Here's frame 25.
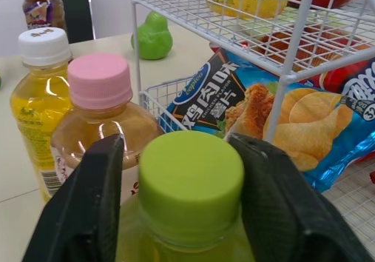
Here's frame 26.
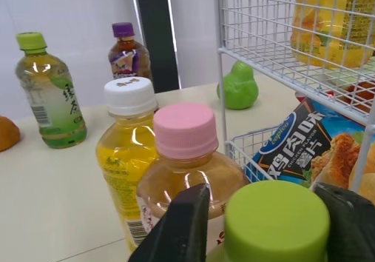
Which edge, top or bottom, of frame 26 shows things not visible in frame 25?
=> top
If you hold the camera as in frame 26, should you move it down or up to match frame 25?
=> down
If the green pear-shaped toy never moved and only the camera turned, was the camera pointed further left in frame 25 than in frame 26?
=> no
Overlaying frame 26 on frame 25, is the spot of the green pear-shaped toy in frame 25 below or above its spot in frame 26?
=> above
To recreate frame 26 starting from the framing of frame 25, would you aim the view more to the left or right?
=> left
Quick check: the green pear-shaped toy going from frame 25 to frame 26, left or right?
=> right
